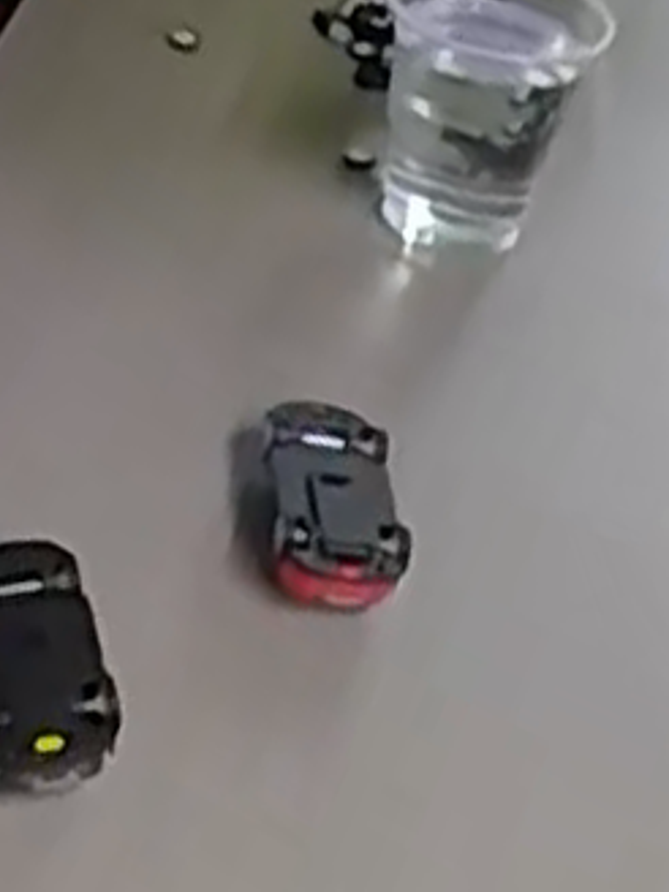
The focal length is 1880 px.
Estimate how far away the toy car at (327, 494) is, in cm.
45.6
